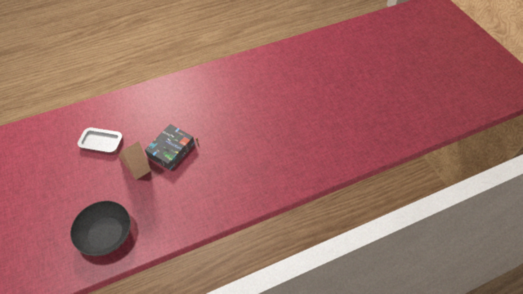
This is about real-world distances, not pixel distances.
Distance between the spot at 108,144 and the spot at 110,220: 20.8 centimetres
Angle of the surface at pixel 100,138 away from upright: 88°
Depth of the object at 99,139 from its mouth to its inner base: 0.8 centimetres
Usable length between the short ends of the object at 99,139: 8.4 centimetres
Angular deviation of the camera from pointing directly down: 35°
